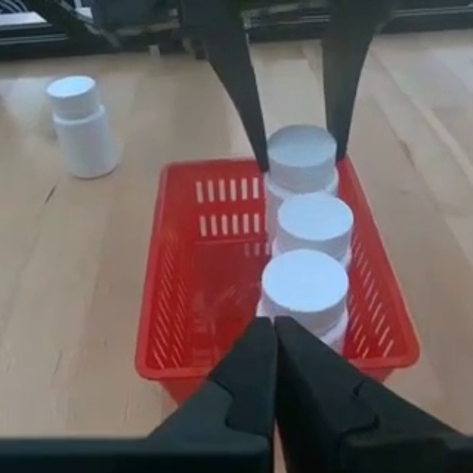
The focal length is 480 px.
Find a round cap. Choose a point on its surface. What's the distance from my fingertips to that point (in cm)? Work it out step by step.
Where the fingertips would meet: at (276, 347), depth ≈ 10.9 cm
Round cap: at (300, 145), depth ≈ 24.6 cm
Forward = object depth - fingertip depth = 24.6 - 10.9 = 13.7 cm
Right of the fingertips ≈ 2.6 cm
Down from the fingertips ≈ -8.0 cm
Total distance = √(forward² + right² + down²) = √(13.7² + 2.6² + (-8.0)²) = 16.1 cm
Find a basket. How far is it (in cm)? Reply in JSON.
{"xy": [209, 252], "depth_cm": 31.2}
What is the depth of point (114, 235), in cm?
33.1
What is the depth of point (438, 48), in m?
0.539
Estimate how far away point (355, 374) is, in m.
0.076
